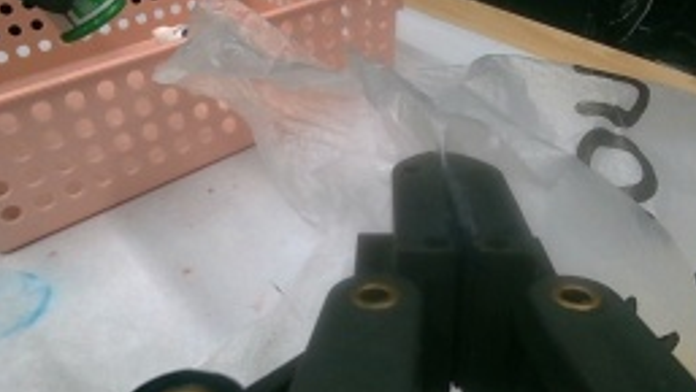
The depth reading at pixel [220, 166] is 354 millimeters.
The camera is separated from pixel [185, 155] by 341 millimeters.
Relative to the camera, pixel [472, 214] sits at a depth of 87 millimeters.
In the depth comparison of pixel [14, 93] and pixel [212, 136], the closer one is pixel [14, 93].
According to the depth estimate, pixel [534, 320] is 67 millimeters from the camera.
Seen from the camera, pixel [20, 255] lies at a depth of 306 millimeters.
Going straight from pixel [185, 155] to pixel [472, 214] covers 277 millimeters.
